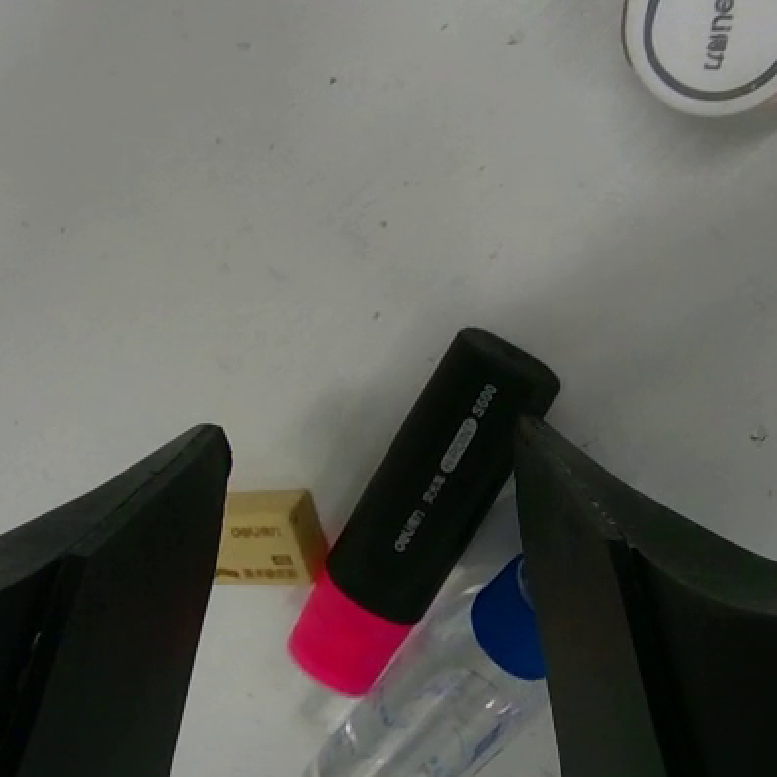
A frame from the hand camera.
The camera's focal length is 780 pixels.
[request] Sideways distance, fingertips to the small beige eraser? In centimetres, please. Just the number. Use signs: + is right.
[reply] -2.6
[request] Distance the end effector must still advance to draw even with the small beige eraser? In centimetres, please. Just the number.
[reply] 0.7
